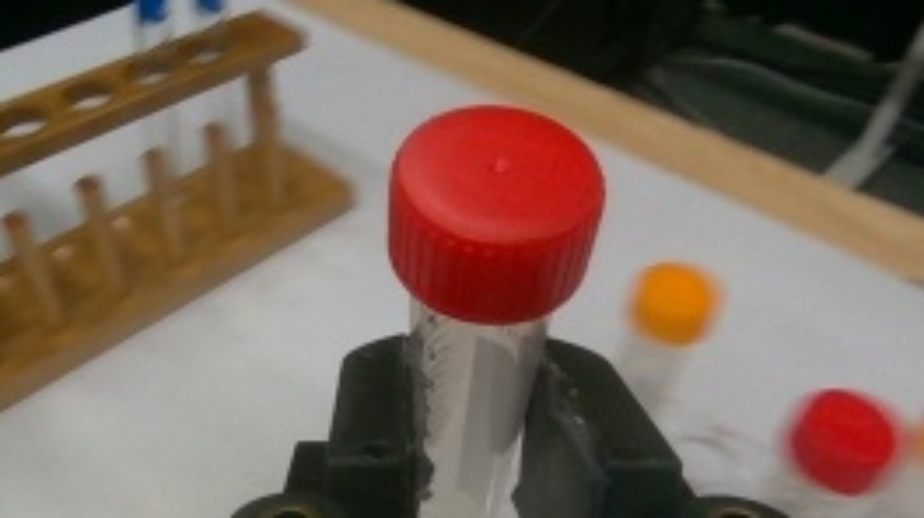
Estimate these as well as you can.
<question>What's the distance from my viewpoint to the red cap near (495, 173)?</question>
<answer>It's roughly 5.8 centimetres from the lens.</answer>
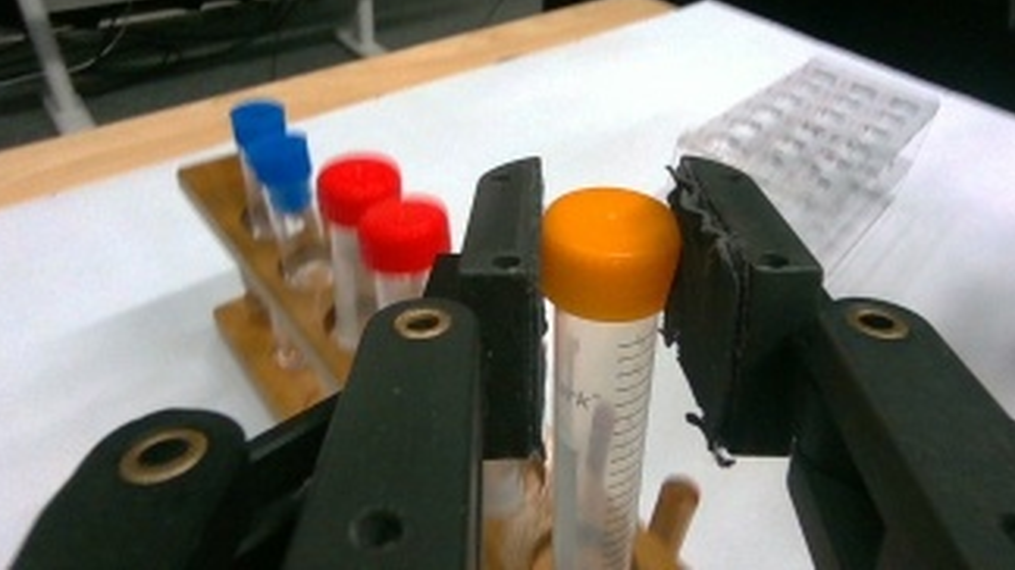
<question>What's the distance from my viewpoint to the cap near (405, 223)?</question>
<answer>It's roughly 15.2 centimetres from the lens.</answer>
